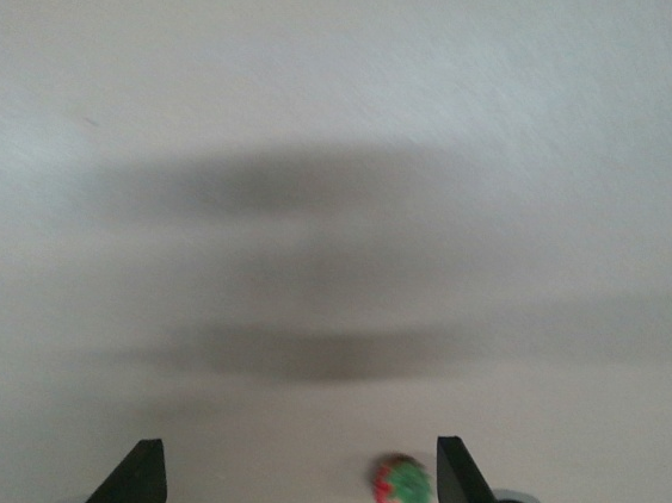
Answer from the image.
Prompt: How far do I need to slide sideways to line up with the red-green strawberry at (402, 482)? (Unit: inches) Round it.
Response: 2 inches to the right

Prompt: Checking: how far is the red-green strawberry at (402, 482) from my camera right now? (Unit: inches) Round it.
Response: About 10 inches

